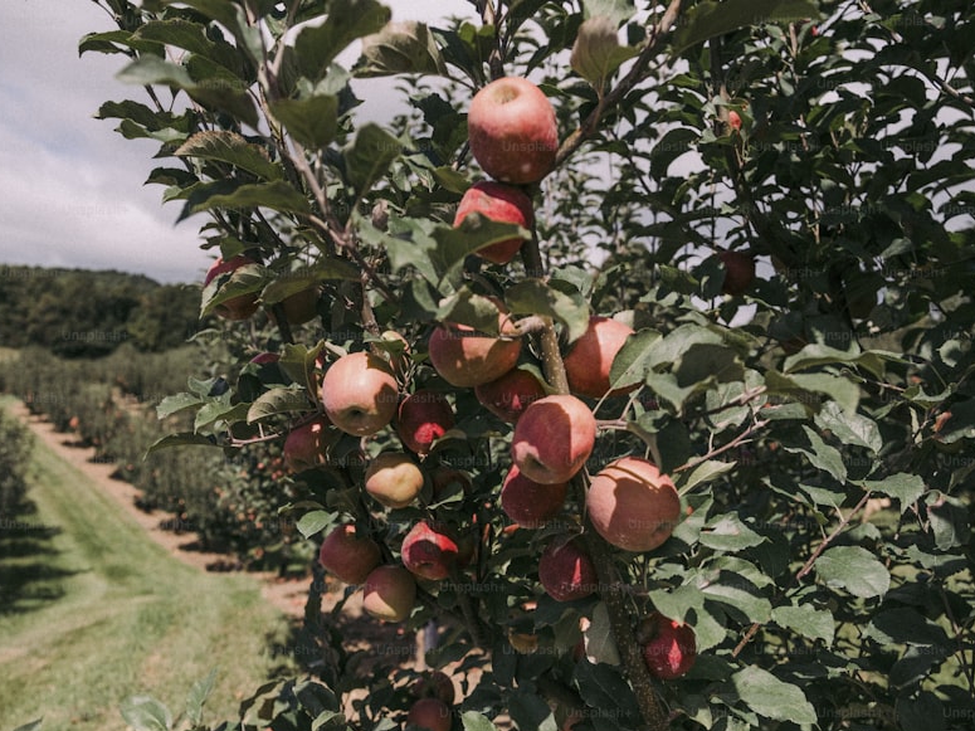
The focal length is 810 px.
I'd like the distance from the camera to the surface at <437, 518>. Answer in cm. 87.5 centimeters, roughly.
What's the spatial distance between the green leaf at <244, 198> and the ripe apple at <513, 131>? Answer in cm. That's roughly 20.6 centimeters.
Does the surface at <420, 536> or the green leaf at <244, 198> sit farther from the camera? That's the surface at <420, 536>.
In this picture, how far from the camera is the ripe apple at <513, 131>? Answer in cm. I'd say 61.1 centimeters.
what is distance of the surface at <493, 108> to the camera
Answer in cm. It's 61.8 centimeters away.
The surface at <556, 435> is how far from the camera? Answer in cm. It's roughly 59.0 centimeters from the lens.
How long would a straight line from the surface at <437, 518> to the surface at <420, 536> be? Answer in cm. 4.2 centimeters
